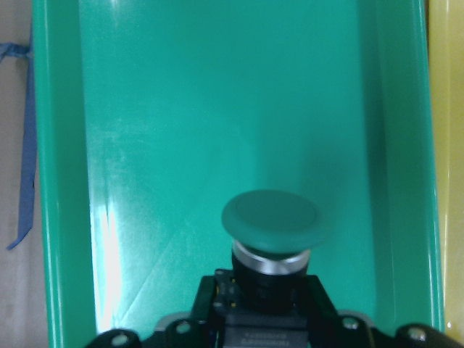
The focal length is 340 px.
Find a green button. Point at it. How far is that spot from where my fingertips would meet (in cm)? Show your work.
Where the fingertips would meet: at (258, 295), depth ≈ 16.0 cm
Green button: at (272, 221), depth ≈ 13.3 cm
Ahead = object depth − fingertip depth = 13.3 − 16.0 = -2.7 cm
Right of the fingertips ≈ 0.4 cm
Down from the fingertips ≈ -3.9 cm
Total distance = √(ahead² + right² + down²) = √((-2.7)² + 0.4² + (-3.9)²) = 4.8 cm
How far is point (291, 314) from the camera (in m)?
0.119
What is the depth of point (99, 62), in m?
0.234
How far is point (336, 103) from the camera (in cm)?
24.0
